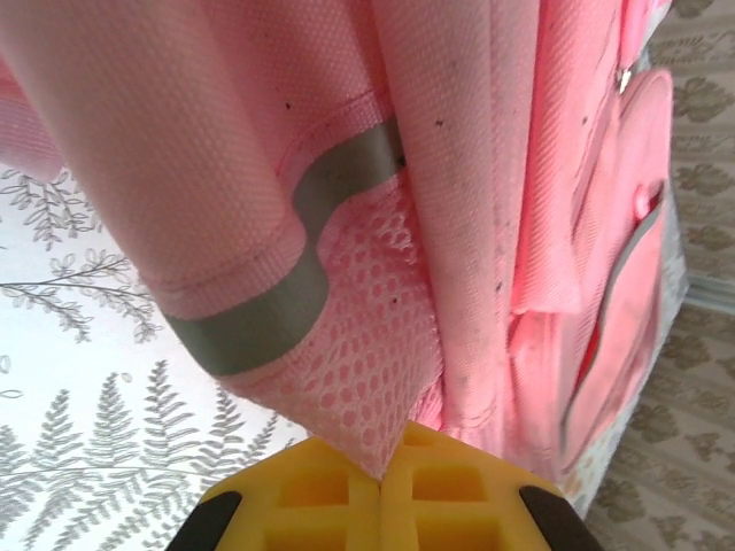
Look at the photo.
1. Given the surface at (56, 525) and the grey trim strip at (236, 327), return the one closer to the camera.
The grey trim strip at (236, 327).
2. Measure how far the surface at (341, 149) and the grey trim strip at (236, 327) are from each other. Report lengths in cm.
3.3 centimetres.
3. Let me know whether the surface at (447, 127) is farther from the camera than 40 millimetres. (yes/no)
Yes.
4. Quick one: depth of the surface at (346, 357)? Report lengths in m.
0.065 metres.
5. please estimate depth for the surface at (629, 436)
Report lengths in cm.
75.9 centimetres.
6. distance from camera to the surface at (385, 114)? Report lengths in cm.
6.9 centimetres.
